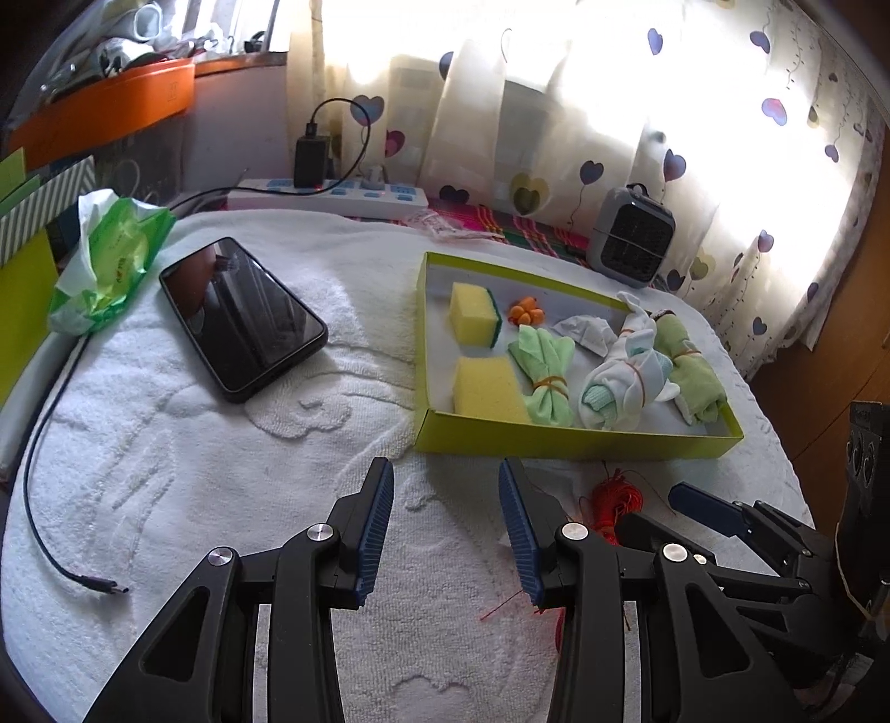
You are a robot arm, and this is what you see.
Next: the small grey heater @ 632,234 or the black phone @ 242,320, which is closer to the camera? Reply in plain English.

Of the small grey heater @ 632,234 and the black phone @ 242,320, the lower depth value goes to the black phone.

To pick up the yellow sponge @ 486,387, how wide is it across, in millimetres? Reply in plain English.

In reality, the yellow sponge @ 486,387 is 35 millimetres wide.

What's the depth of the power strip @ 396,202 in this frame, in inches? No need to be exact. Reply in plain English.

Along the camera's viewing axis, the power strip @ 396,202 is 15 inches out.

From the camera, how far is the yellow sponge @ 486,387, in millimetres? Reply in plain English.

The range from the camera to the yellow sponge @ 486,387 is 173 millimetres.

